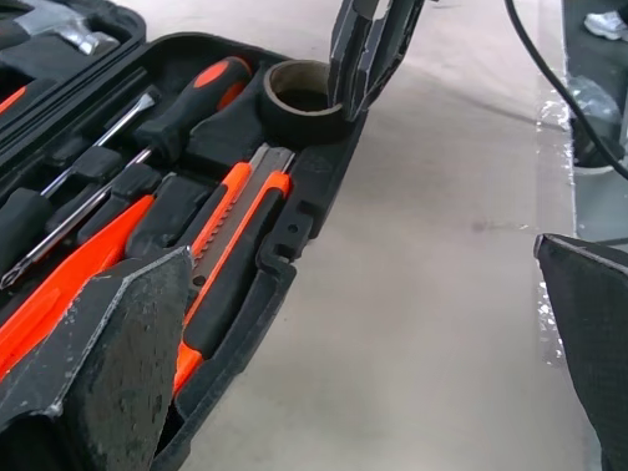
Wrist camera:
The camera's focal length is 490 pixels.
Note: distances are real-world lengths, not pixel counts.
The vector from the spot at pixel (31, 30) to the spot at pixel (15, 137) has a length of 0.110 m.
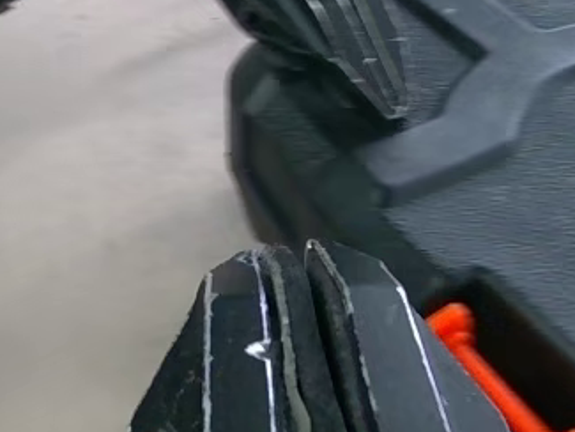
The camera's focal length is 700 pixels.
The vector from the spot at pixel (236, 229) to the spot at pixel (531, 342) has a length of 0.111 m.
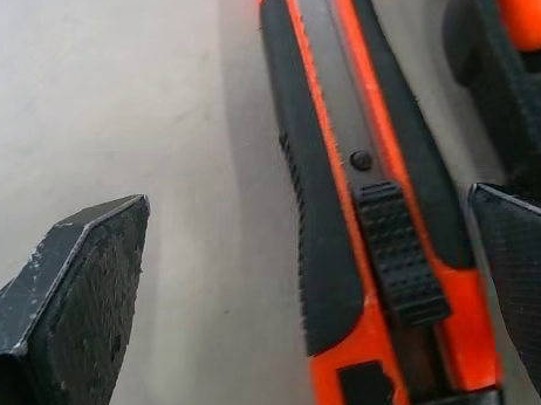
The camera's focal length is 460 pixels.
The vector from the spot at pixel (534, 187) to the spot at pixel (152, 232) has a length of 0.087 m.
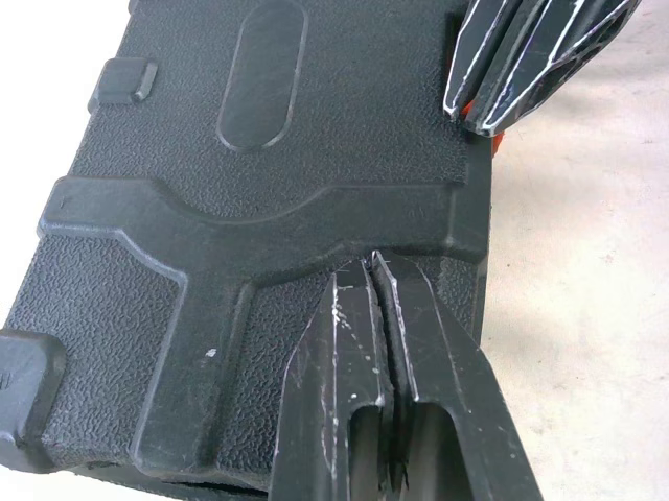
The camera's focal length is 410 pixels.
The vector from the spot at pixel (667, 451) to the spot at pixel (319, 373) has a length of 0.128 m.
